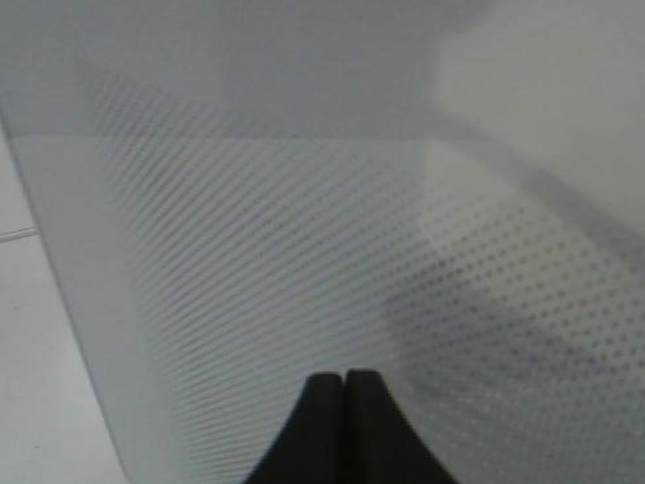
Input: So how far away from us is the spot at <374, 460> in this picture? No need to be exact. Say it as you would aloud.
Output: Nine centimetres.
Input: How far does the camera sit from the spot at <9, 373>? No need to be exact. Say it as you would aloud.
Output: Thirty-seven centimetres.
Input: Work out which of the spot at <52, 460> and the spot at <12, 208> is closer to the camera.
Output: The spot at <52, 460>.
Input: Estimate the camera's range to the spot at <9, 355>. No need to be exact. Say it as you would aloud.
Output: Thirty-eight centimetres.
